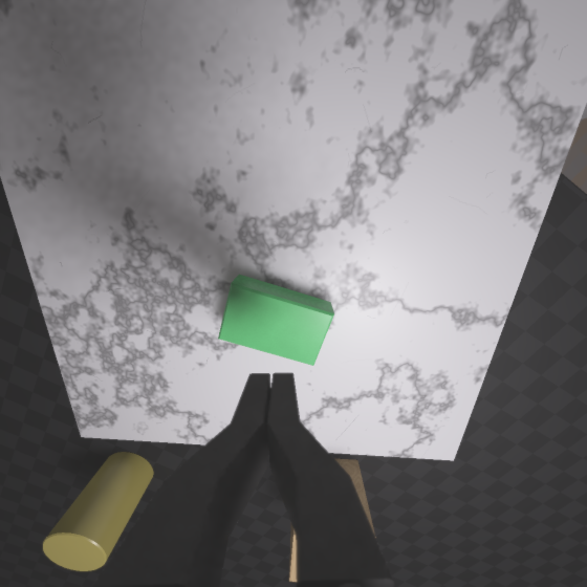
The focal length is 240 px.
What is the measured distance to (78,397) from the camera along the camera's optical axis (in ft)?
0.701

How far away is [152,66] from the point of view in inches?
5.33

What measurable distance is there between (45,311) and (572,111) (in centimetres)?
37.3

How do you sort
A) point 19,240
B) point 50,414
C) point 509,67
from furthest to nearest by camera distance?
point 50,414
point 19,240
point 509,67

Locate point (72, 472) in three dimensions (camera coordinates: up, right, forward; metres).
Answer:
(-0.182, -0.224, 0.246)

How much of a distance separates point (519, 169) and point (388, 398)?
18.4 cm

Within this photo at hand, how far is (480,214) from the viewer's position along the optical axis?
15.6 centimetres

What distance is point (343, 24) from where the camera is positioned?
12.8 cm

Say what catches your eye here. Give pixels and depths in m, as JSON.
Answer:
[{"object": "block", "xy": [275, 320], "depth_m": 0.157}, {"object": "cylinder", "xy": [99, 514], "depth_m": 0.188}]

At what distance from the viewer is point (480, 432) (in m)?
0.215

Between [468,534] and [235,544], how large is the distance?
0.846 feet

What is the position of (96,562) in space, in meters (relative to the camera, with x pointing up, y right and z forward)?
(-0.205, -0.150, 0.184)

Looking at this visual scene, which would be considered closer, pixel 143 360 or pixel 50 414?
pixel 143 360

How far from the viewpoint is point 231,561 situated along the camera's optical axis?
0.289 metres

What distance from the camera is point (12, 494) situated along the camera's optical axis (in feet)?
0.850

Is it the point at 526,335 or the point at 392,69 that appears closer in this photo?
the point at 392,69

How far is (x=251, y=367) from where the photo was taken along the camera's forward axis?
7.82 inches

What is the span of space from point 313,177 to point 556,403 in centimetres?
27.0
